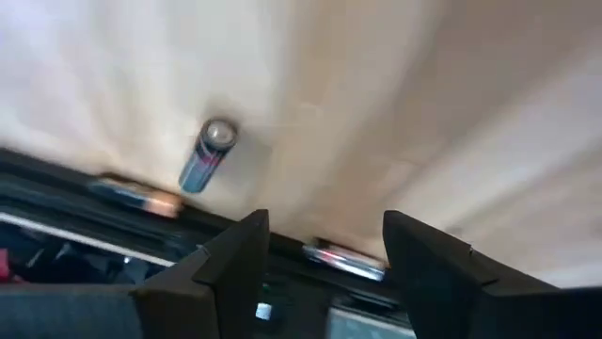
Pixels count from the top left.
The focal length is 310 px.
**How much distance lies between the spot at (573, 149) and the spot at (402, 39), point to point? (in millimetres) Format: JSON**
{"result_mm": 71}

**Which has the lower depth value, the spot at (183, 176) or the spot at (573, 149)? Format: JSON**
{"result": "spot at (573, 149)"}

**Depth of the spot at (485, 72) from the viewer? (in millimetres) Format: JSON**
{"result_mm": 84}

